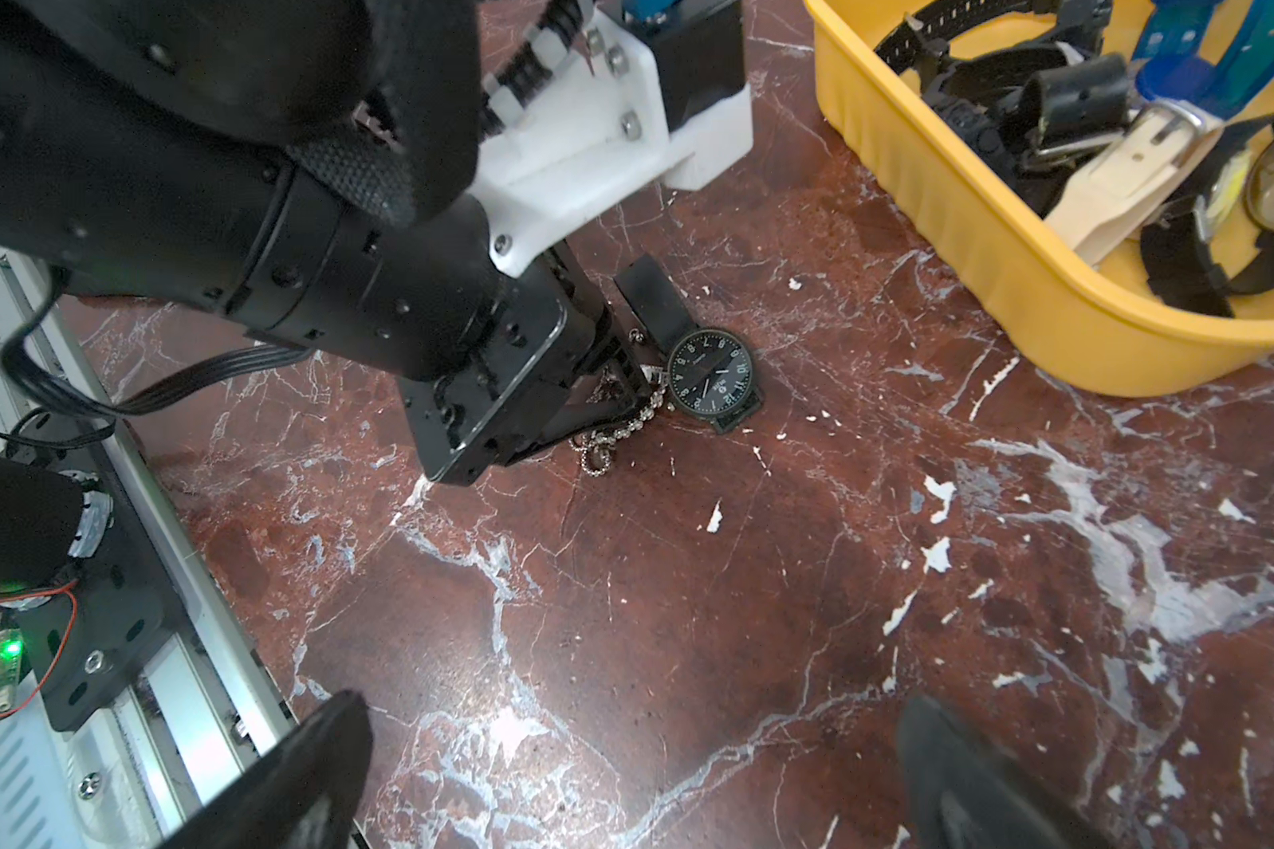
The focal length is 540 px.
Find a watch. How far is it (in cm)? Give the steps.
Position in the image: (708, 360)
Edges: (635, 261), (742, 421)
Size in pixels = √((742 − 635)² + (421 − 261)²) = 192 px
True size ≈ 8.5 cm
Distance = focal length × true size ÷ size in pixels = 540 × 8.5 ÷ 192 = 23.9 cm
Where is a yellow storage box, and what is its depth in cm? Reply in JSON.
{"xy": [1086, 320], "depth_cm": 17.2}
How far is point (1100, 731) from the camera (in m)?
0.172
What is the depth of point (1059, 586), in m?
0.189
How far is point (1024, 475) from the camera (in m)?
0.205
